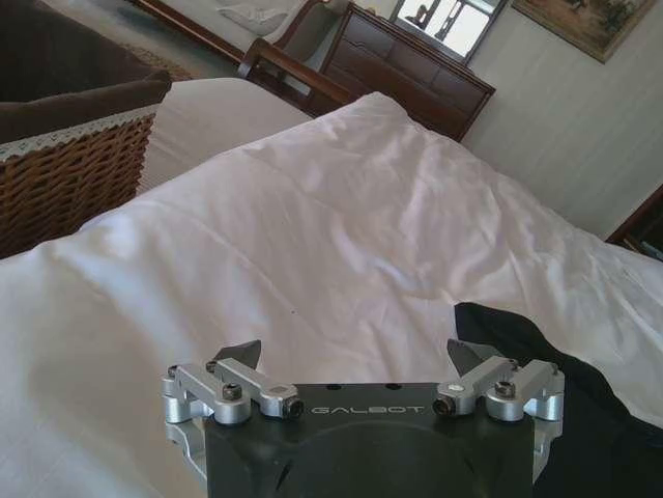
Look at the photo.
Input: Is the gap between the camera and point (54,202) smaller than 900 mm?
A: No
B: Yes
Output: B: Yes
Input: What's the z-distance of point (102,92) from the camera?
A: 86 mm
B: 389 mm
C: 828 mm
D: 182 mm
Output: B: 389 mm
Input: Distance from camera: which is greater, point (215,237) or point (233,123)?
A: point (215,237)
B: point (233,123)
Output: B: point (233,123)
